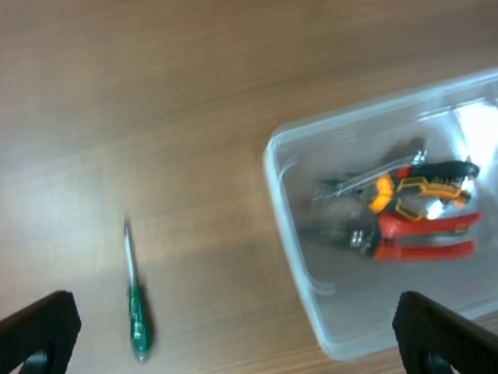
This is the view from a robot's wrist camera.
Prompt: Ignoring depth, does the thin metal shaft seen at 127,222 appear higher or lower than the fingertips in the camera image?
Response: higher

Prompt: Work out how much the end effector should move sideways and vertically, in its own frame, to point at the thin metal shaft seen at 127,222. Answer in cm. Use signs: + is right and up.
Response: [-11.6, -11.4]

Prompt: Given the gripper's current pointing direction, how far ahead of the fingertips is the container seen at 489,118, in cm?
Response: 30.1

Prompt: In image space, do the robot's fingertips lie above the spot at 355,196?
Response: no

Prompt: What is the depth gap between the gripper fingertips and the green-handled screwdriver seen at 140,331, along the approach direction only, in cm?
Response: 16.1

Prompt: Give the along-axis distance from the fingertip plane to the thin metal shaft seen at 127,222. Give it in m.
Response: 0.226

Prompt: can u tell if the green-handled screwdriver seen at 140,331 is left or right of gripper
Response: left

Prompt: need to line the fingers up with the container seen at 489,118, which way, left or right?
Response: right

